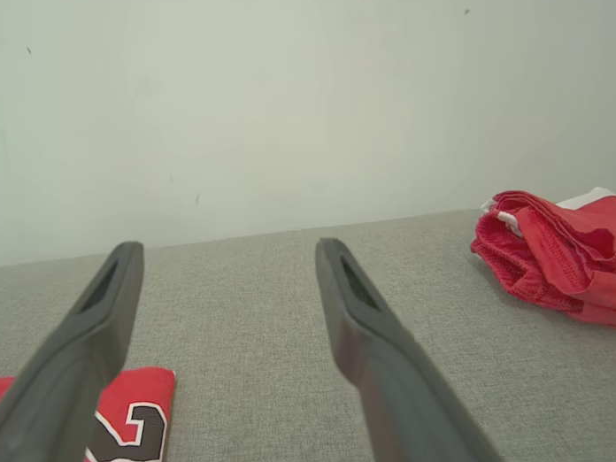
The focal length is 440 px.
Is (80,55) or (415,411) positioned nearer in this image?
(415,411)

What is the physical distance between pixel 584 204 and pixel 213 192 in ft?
1.47

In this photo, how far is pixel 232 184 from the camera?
2.096 ft

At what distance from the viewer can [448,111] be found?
0.62 m

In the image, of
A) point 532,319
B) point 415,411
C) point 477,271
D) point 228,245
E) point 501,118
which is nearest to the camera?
point 415,411

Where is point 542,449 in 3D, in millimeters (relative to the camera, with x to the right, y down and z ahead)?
(117, 110, 229)

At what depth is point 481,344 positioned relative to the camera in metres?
0.30

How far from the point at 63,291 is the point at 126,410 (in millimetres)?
218

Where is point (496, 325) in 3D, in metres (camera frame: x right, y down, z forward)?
(0.127, 0.064, 0.313)

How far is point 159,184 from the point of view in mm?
630

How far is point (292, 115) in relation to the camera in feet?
2.00

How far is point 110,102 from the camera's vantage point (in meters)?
0.58

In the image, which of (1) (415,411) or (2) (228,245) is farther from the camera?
(2) (228,245)

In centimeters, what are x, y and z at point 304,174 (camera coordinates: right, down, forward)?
(-0.9, -8.3, 64.1)

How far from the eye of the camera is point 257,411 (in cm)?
25.0

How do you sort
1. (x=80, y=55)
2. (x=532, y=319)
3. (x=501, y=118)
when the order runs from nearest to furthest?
(x=532, y=319)
(x=80, y=55)
(x=501, y=118)

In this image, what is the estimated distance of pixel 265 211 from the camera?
2.161 ft

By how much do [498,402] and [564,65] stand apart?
0.53 metres

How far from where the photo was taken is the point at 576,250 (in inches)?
12.26

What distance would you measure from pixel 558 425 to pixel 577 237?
0.425 ft

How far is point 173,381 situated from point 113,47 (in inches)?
19.06

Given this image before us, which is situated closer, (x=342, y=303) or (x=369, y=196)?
(x=342, y=303)

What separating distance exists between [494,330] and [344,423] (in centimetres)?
12.9
